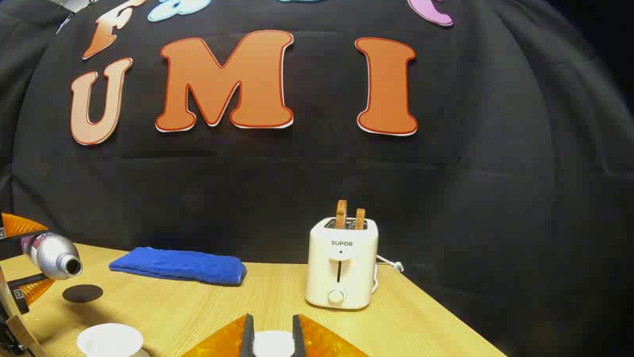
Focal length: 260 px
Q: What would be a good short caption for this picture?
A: Toaster and blue cloth on a wooden table
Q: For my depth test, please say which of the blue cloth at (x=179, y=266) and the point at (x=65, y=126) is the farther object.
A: the point at (x=65, y=126)
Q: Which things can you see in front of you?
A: A toaster with bread, a blue cloth, a silvery bottle, a dark round disc, white round items and letters on a black backdrop.
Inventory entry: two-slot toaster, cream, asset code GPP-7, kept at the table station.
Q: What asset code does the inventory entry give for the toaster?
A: GPP-7
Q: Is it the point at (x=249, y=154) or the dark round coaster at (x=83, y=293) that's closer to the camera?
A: the dark round coaster at (x=83, y=293)
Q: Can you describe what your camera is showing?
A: A wooden table in front of a black backdrop with large letters on it holds a cream toaster with bread in it, a folded blue cloth and some white round items, while a gripper at the left holds a silvery bottle.
